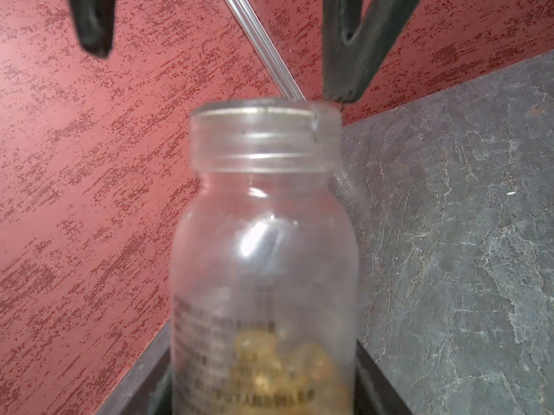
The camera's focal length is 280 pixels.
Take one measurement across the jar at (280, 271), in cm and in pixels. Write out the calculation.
Physical size ≈ 4.6 cm
Endpoints: (170, 271), (357, 271)
Size in the image = 357 − 170 = 187 px
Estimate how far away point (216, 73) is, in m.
0.622
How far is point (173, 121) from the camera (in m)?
0.550
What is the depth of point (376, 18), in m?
0.066
